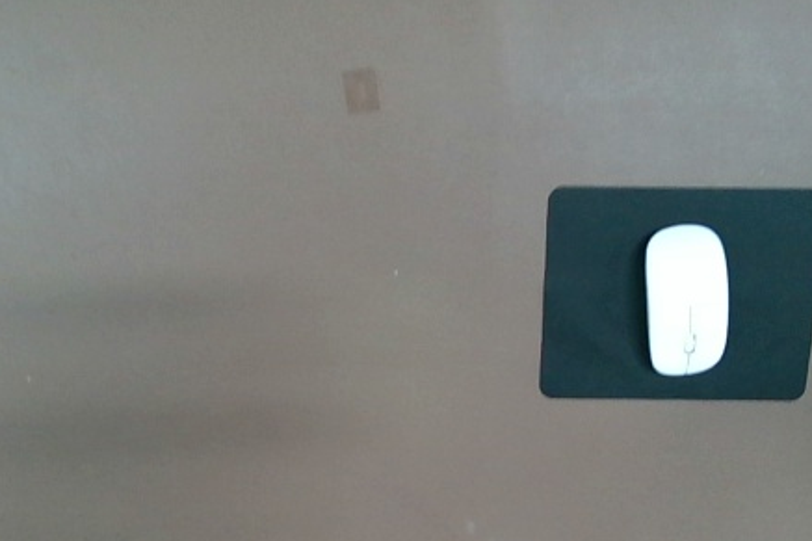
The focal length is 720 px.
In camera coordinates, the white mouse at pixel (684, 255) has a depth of 20.7 inches.
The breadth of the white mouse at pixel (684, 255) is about 2.3 inches.
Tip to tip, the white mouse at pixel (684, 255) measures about 4.4 inches.
